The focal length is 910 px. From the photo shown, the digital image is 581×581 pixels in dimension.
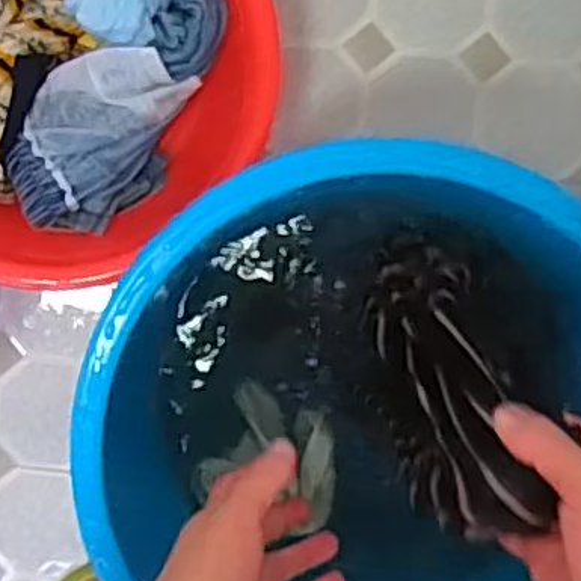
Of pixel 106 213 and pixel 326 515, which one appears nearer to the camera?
pixel 326 515

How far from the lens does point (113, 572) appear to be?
52.4 cm

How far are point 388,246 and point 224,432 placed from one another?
175mm

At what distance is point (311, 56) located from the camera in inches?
30.66

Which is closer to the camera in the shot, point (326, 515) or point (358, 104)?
point (326, 515)

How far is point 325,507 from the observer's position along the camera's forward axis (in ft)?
2.080

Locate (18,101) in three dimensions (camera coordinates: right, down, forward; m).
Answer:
(-0.221, -0.153, 0.717)

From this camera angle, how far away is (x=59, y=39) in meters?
0.741

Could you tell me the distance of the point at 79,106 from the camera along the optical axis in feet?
2.352

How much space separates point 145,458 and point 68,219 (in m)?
0.240

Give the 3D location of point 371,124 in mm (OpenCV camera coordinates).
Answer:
(70, -144, 790)

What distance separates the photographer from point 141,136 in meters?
0.720

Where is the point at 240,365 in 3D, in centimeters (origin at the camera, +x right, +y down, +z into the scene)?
(-3.5, 5.1, 64.2)

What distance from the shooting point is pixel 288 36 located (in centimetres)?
77.9

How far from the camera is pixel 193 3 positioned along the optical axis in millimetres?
679

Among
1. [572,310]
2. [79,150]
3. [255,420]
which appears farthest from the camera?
[79,150]

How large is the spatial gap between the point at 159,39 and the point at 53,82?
96 mm

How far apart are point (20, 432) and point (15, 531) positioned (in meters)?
0.095

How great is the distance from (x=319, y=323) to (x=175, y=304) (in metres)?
0.095

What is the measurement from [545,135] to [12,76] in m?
0.449

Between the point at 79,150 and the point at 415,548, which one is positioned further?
the point at 79,150

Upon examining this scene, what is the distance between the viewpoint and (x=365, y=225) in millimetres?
606

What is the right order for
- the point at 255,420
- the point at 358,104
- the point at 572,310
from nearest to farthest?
the point at 572,310 → the point at 255,420 → the point at 358,104
